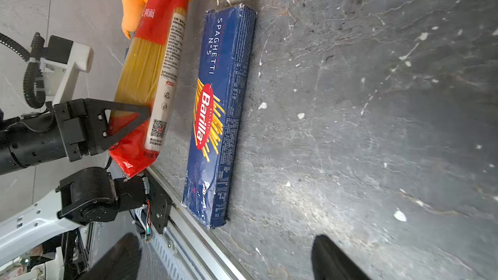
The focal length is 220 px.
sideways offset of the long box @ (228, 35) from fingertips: 0.5 cm to the right
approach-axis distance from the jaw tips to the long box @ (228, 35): 22.9 cm
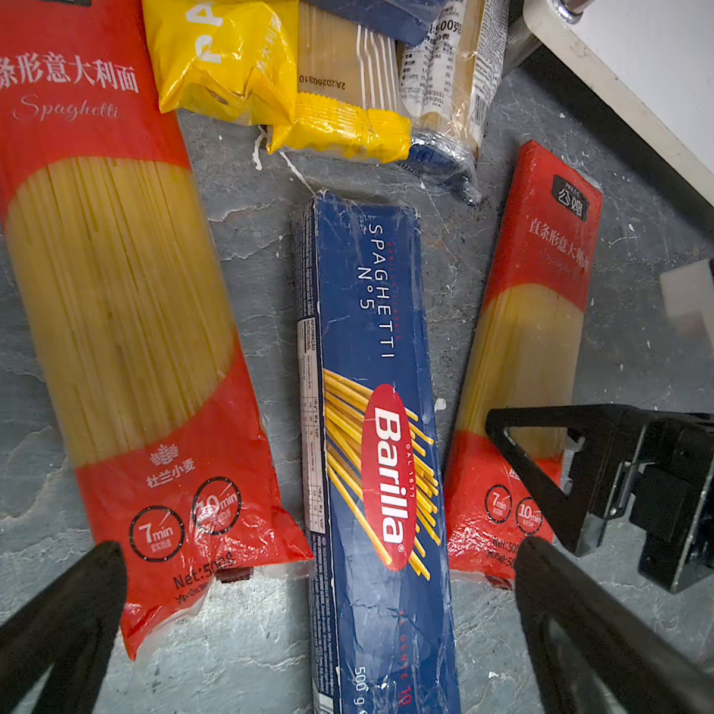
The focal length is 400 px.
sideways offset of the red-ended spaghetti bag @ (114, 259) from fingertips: 8.3 cm to the left
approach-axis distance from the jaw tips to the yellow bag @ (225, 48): 15.8 cm
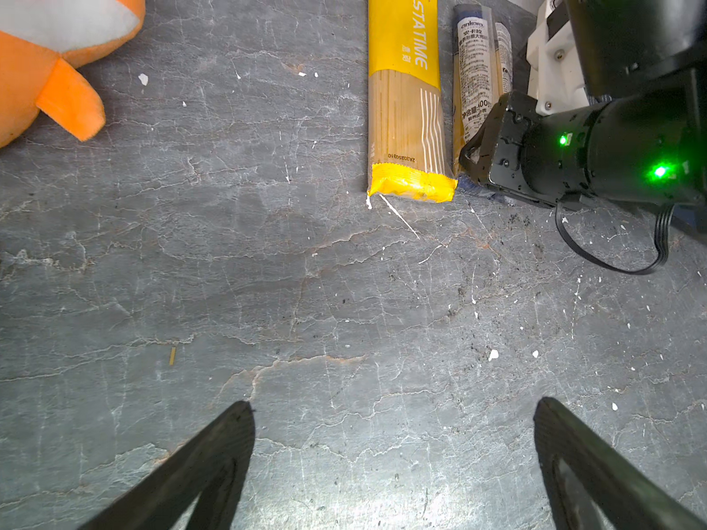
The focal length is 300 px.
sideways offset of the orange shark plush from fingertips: 21.0 cm to the left
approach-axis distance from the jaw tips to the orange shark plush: 16.3 cm
